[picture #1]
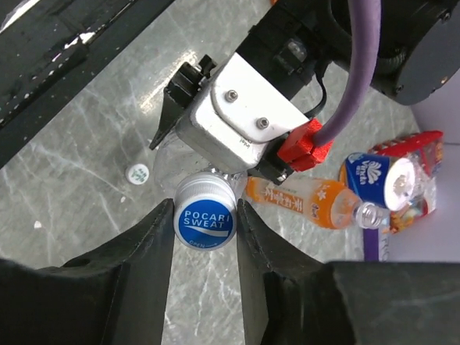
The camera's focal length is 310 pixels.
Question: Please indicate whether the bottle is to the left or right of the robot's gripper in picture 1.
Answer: right

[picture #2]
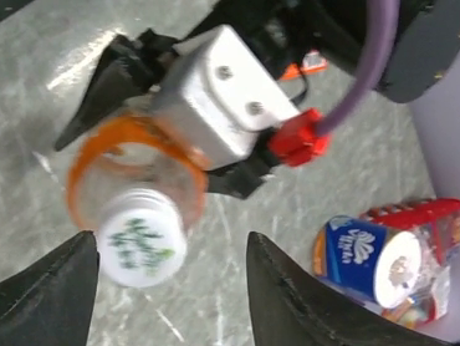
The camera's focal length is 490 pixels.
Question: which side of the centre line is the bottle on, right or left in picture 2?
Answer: left

